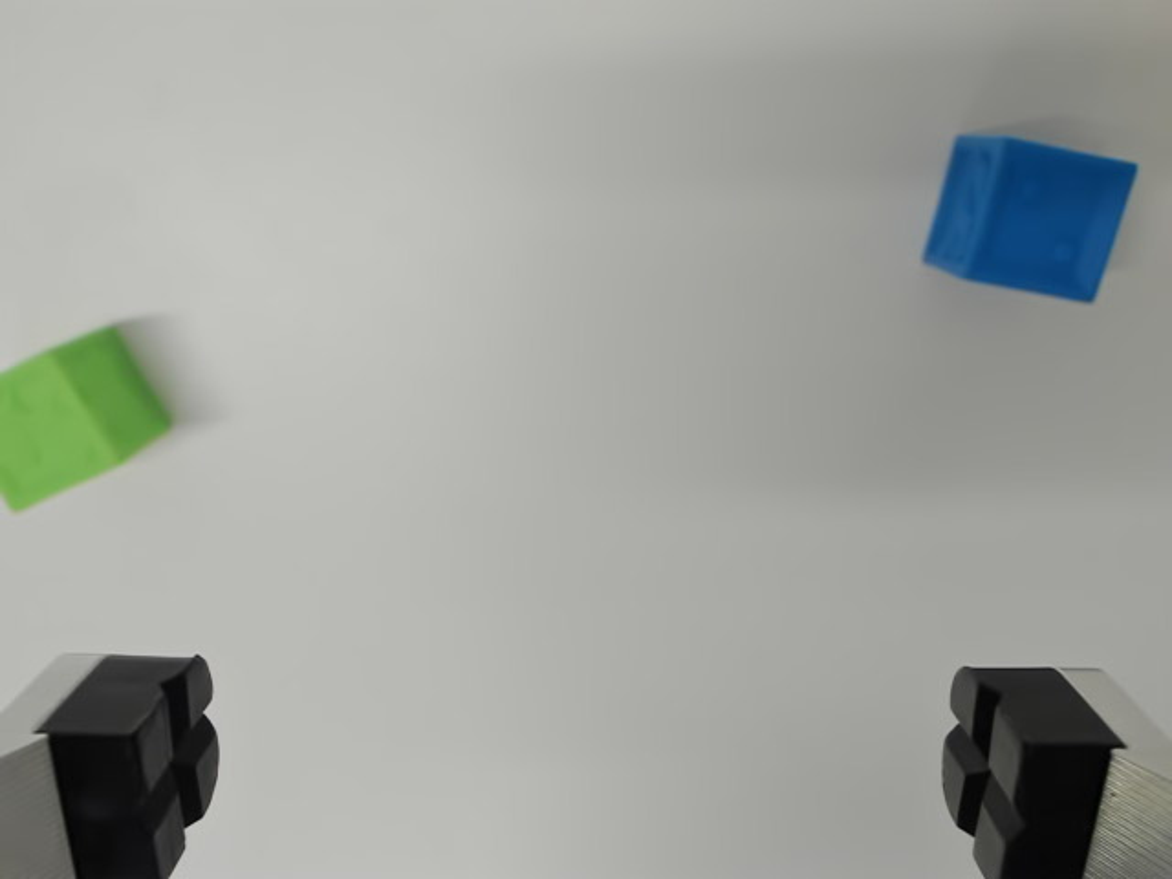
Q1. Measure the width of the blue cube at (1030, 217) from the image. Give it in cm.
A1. I'd say 7 cm.

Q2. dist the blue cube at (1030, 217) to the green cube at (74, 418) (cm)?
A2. Around 39 cm, point to point.

